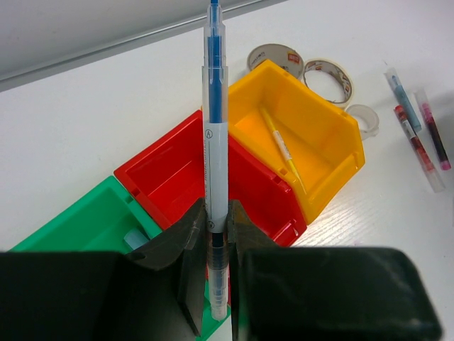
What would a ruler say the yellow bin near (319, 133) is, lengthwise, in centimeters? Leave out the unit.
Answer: 17.9
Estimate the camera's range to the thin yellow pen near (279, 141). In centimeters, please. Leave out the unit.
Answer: 38.2
